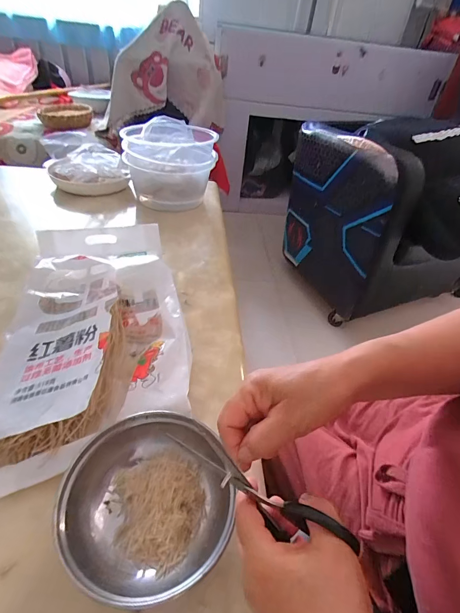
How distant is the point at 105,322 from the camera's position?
1.315 ft

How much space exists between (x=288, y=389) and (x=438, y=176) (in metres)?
1.124

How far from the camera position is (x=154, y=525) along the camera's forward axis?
301mm

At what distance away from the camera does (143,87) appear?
4.612ft

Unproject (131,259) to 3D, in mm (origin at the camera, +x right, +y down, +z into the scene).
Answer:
(-169, -80, 563)

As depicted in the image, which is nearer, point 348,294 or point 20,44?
point 348,294

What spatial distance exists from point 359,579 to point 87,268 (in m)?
0.490

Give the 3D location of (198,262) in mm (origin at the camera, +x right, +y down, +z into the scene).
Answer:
(-66, -91, 679)

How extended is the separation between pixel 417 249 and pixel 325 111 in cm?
104.1

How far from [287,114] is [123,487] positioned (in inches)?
74.61

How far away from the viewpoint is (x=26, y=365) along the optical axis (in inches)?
14.99

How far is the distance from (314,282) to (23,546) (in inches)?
52.72

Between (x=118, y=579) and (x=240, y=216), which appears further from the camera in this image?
(x=240, y=216)

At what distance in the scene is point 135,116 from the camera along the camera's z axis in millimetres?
1446

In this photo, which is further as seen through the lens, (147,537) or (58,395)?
(58,395)

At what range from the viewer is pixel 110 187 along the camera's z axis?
829 millimetres

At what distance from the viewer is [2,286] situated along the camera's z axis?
21.39 inches

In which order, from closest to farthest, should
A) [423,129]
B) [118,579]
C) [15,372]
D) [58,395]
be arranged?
[118,579]
[58,395]
[15,372]
[423,129]

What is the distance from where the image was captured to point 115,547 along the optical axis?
0.956 ft

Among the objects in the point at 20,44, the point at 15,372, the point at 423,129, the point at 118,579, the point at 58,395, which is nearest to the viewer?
the point at 118,579

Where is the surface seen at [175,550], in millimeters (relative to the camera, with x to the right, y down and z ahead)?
(-48, 217, 290)

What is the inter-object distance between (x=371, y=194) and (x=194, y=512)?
3.383 feet

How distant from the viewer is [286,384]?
0.822ft
